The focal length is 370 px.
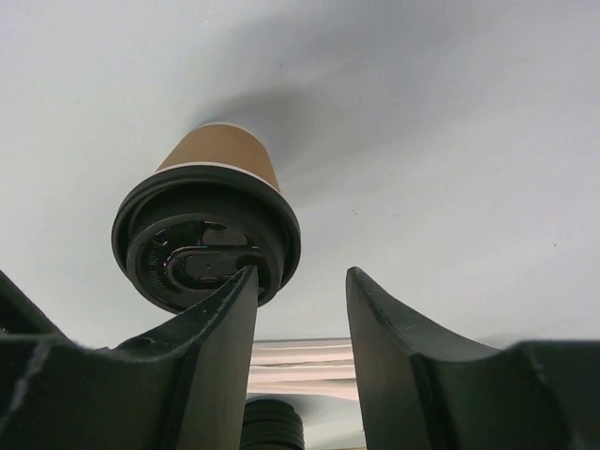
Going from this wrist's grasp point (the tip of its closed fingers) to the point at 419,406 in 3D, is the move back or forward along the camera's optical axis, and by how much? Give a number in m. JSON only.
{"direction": "back", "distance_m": 0.092}

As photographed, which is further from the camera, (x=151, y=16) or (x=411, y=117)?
(x=411, y=117)

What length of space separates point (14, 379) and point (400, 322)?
7.2 cm

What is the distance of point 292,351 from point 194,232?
0.247 m

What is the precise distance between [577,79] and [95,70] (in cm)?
30.8

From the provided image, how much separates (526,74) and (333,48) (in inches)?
5.12

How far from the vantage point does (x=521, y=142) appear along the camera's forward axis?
0.267m

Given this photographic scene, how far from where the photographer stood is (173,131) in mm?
240

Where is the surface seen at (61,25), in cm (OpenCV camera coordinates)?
(-13.4, -11.1, 19.9)

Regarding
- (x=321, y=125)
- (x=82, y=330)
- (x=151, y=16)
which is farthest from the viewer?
(x=82, y=330)

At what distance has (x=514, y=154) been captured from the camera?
27.3cm

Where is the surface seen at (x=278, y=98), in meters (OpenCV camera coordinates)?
(-0.016, -0.082, 0.233)

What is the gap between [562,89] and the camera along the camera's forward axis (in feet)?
0.808

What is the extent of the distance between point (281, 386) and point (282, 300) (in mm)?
116

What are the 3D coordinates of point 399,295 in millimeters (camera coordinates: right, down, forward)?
(92, 66, 353)

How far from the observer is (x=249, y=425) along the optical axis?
1.333 feet

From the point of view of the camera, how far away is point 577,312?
39.5 cm

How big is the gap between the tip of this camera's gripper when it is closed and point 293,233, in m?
0.031

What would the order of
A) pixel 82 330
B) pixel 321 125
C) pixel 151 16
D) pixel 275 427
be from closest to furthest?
pixel 151 16 < pixel 321 125 < pixel 82 330 < pixel 275 427

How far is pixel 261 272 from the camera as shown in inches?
6.78

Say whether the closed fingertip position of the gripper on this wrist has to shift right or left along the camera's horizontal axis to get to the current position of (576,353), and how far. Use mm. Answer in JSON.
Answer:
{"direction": "right", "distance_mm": 26}

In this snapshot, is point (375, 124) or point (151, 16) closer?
point (151, 16)

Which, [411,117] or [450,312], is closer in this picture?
[411,117]

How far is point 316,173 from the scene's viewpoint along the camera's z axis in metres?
0.268

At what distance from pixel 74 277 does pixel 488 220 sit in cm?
35.1

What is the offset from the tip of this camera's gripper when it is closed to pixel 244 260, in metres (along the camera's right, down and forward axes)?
(-0.026, -0.002, 0.018)

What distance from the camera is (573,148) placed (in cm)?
27.4
